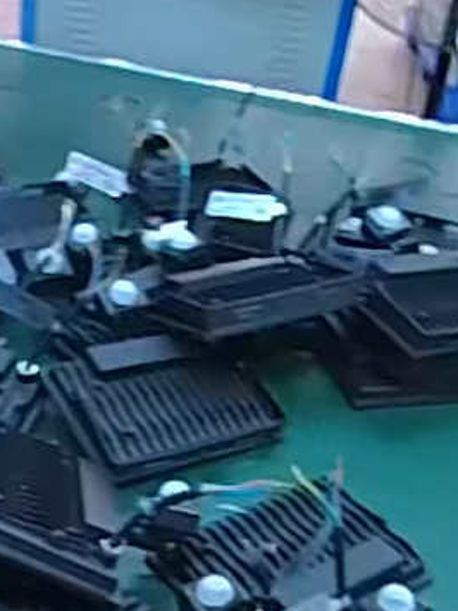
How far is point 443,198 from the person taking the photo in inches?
44.98

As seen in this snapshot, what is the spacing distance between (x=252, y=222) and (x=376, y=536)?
0.395 metres

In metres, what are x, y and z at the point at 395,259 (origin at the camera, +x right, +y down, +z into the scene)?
(0.167, -0.046, 1.050)

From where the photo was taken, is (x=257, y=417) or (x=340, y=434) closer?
(x=257, y=417)

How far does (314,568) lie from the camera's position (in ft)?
2.182

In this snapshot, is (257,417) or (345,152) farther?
(345,152)

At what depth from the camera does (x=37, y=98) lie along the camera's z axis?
1.508m

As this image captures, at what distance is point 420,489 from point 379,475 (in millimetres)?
44

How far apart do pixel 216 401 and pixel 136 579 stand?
0.637 feet

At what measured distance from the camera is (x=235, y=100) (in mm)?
1360

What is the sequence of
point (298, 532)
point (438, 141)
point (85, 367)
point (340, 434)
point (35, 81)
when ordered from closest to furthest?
point (298, 532), point (85, 367), point (340, 434), point (438, 141), point (35, 81)

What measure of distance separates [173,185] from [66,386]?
14.16 inches

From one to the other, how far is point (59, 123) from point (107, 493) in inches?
35.47

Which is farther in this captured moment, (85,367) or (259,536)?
(85,367)

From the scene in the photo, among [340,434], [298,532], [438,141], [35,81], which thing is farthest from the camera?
[35,81]

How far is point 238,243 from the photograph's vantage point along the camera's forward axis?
41.25 inches

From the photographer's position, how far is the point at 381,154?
121.2 centimetres

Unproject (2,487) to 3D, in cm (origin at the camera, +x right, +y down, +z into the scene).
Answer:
(-14.6, 11.8, 64.1)

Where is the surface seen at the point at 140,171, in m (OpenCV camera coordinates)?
(-0.098, -0.147, 1.133)

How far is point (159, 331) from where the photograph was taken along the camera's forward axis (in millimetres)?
882

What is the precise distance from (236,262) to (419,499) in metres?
0.296

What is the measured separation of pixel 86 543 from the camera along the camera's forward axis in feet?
2.096

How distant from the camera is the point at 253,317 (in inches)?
34.57
